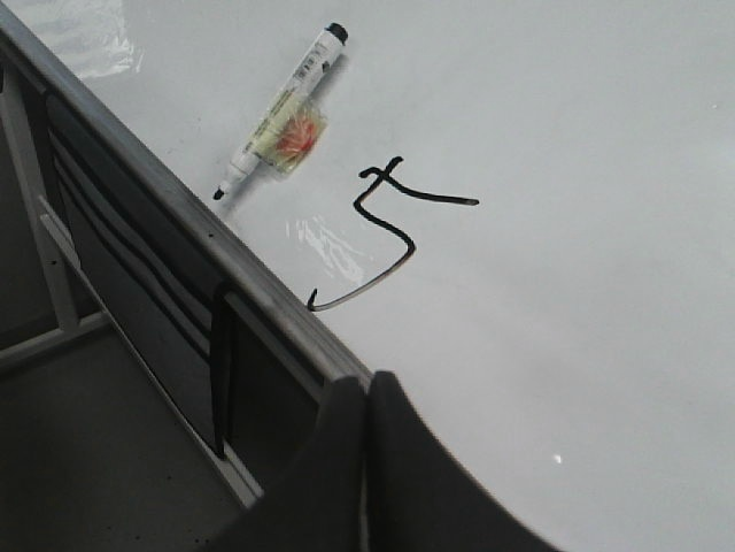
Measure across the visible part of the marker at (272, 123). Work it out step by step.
True size ≈ 13.3 cm
Edge pixels: (219, 198), (341, 27)
Size in the image = √((341 - 219)² + (198 - 27)²) = 210 px
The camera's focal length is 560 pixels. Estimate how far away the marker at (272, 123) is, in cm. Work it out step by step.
Depth = focal length × true size / size in the image = 560 × 13.3 / 210 = 35.5 cm
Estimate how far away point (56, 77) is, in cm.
49.5
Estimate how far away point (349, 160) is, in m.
0.34
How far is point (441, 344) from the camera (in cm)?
29.3
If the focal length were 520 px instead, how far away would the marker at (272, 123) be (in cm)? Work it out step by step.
Depth = focal length × true size / size in the image = 520 × 13.3 / 210 = 32.9 cm
